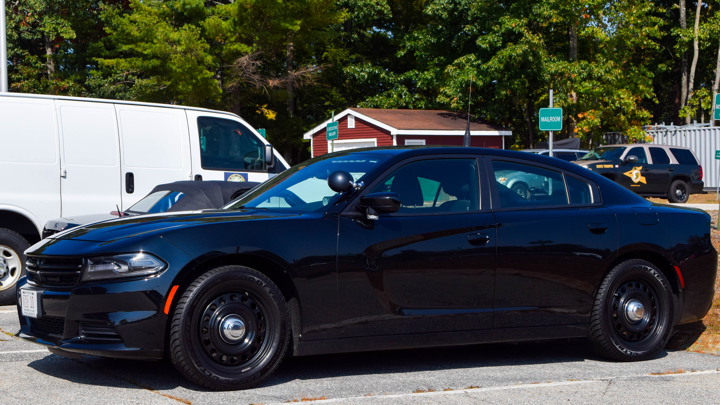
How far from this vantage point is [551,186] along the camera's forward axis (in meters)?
5.73

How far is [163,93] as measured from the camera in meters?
33.1

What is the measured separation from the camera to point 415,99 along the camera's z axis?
4002cm

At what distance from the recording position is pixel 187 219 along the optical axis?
189 inches

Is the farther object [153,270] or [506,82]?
[506,82]

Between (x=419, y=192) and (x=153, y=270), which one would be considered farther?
(x=419, y=192)

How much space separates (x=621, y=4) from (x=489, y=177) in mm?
32644

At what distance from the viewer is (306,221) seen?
15.9ft

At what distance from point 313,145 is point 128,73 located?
28.6ft

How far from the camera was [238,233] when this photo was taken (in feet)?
15.2

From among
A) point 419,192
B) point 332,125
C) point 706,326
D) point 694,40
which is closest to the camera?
point 419,192

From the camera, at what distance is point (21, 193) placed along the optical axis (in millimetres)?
8545

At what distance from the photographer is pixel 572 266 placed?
5458 millimetres

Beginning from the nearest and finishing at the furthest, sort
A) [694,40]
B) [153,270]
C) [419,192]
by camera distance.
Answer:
[153,270], [419,192], [694,40]

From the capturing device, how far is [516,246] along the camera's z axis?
5298mm

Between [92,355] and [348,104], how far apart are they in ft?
125

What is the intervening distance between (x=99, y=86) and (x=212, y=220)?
33.1 m

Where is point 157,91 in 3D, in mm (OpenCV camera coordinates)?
(-8649, -4730, 32790)

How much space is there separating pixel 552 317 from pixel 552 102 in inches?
579

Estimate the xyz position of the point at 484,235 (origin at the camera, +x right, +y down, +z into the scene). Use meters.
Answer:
(0.86, 0.23, 5.23)

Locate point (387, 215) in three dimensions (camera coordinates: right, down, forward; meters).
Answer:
(0.18, 0.08, 5.03)

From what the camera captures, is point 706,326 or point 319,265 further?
point 706,326

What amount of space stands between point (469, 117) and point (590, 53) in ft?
21.8
